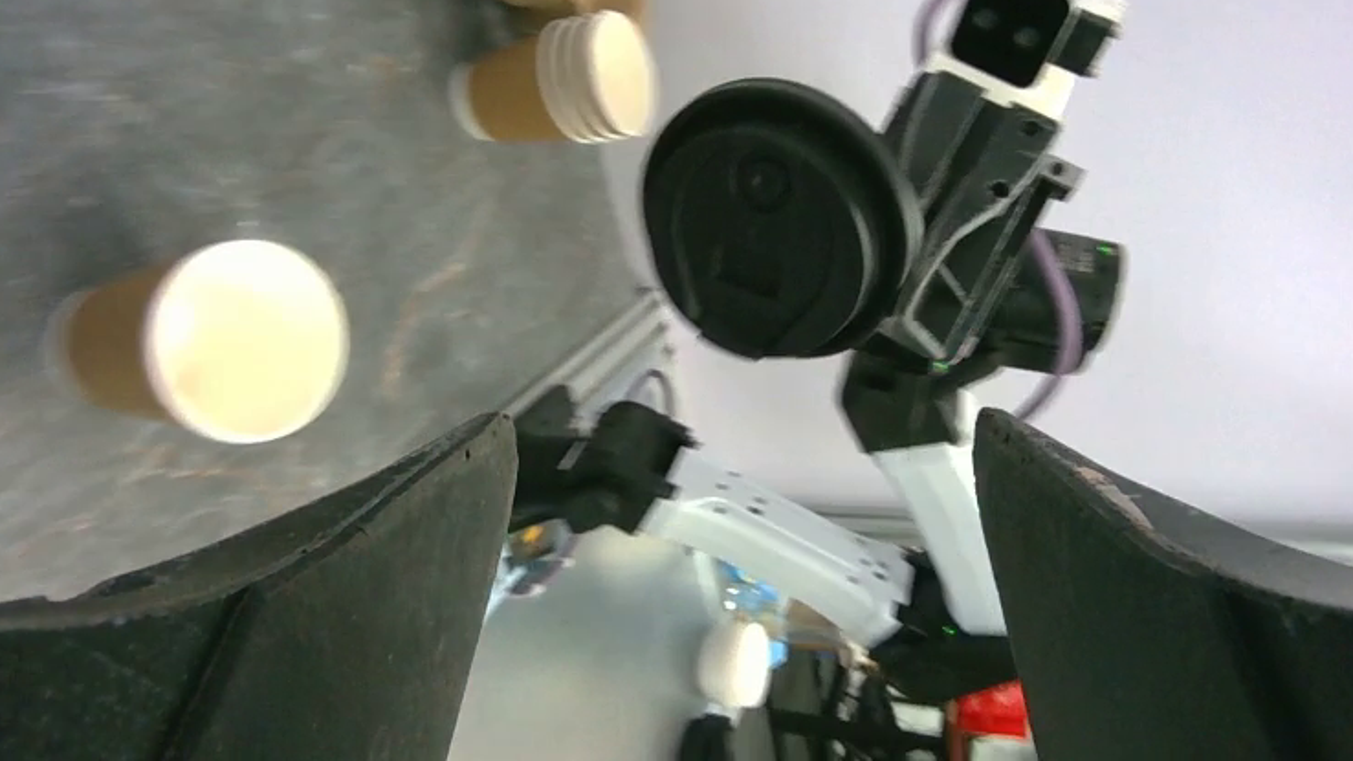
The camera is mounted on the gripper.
Depth of the kraft cup near x=200, y=347 from the viewer, in mm? Use a full sentence.
Answer: Seen from the camera, the kraft cup near x=200, y=347 lies at a depth of 320 mm.
Planning a pinch grasp: is the kraft cup near x=200, y=347 narrower than the 30 mm finger gap?
Answer: No.
